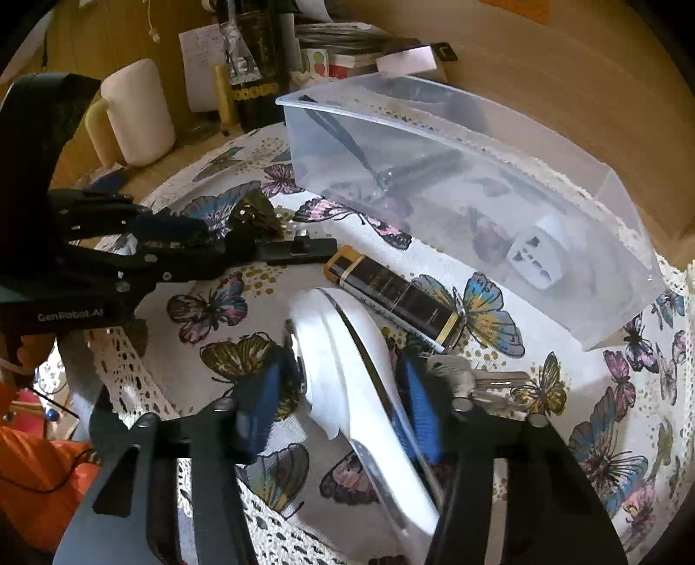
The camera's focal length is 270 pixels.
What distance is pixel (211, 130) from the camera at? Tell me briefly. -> The depth is 317 mm.
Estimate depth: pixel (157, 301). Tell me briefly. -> I'd estimate 141 mm.
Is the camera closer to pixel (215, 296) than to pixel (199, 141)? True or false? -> true
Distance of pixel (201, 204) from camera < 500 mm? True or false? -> true
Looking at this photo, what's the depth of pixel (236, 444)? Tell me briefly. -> It's roughly 61 mm from the lens.
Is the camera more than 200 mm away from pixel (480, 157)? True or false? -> false
